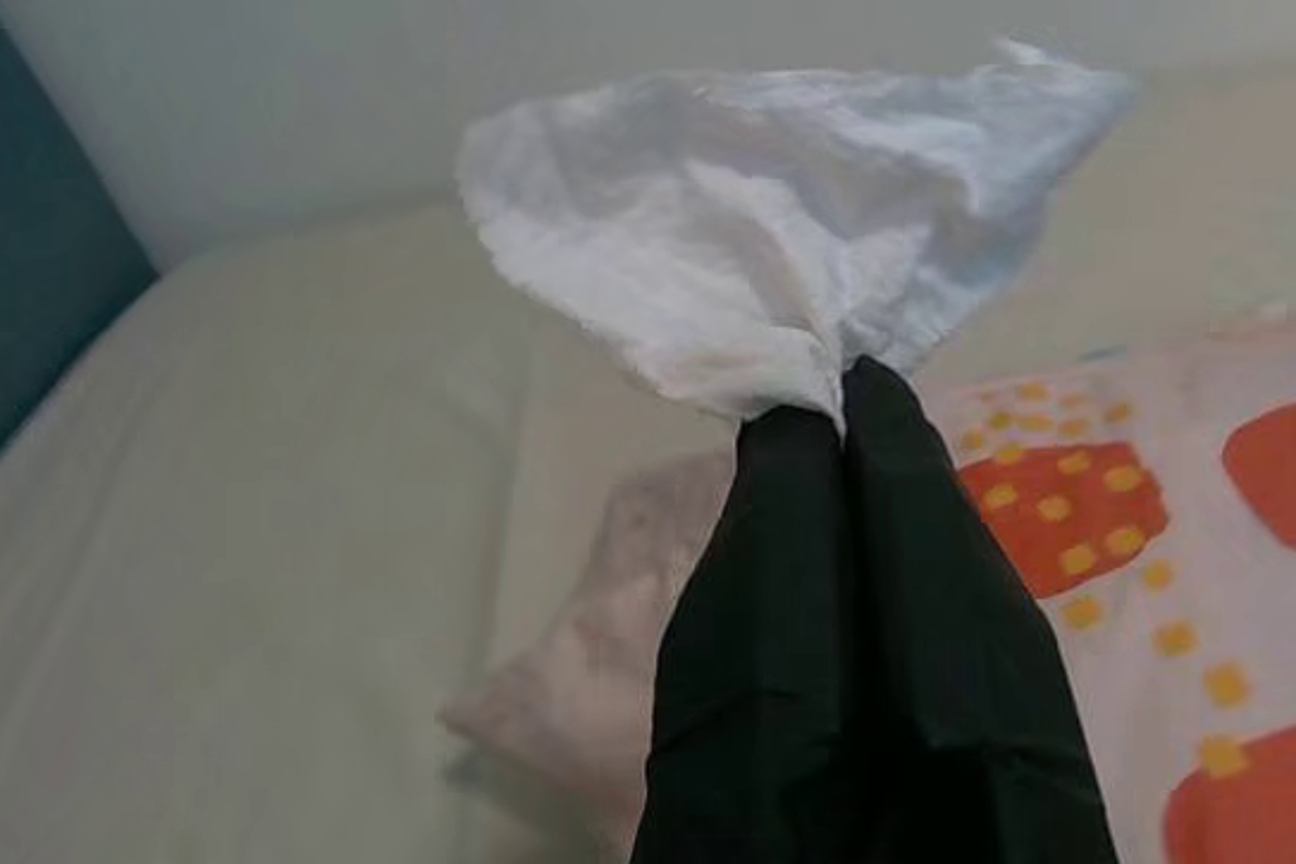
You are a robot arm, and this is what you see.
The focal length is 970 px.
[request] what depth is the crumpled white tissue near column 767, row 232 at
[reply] 11.3 centimeters from the camera.
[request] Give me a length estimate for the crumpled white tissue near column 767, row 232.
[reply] Looks like 6.7 centimeters.
